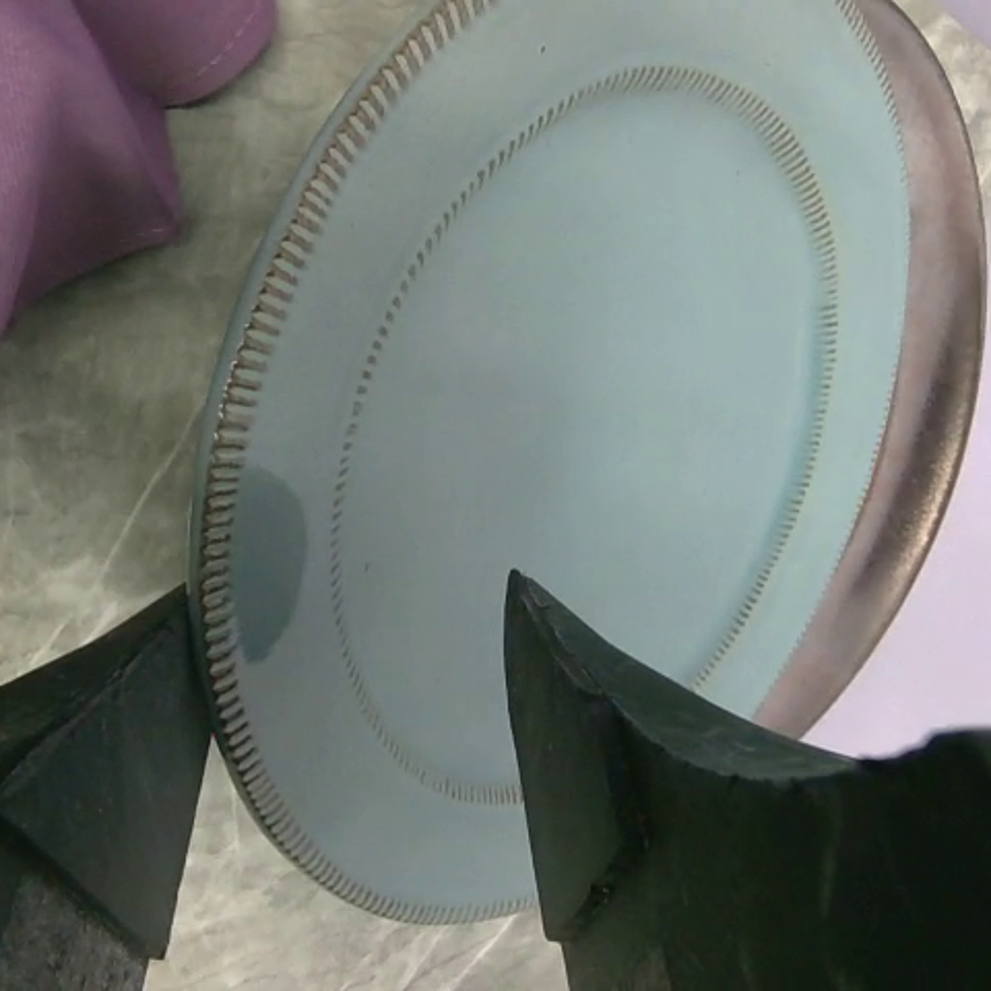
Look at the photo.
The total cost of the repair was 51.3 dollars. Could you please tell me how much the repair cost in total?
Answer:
51.3 dollars
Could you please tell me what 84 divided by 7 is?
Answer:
It is 12
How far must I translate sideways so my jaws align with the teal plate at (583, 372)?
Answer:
4.8 cm right
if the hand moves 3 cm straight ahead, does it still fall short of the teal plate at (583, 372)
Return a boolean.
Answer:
true
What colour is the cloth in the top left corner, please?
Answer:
Purple
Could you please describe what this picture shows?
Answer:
A pale blue-green plate with ridged brown rings is tilted near two dark gripper fingers, above a marbled surface with a purple cloth in the corner.
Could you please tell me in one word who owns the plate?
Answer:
Unknown
